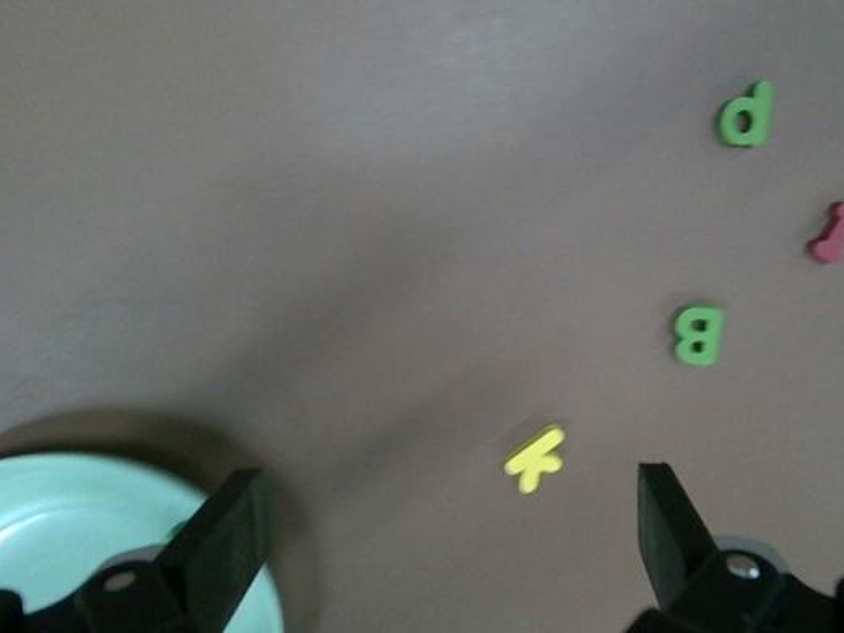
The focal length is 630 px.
> With fingertips that can travel 30 centimeters in a straight line, would the gripper manage to reach the green letter at [700, 323]? Reply YES or NO.
YES
> Looking across the image horizontally, which side of the gripper fingers is the smooth round mint green plate at [54, 515] on?
Left
> Up or down in the image: which way must the green letter at [700, 323] move to reach the smooth round mint green plate at [54, 515]?
Down
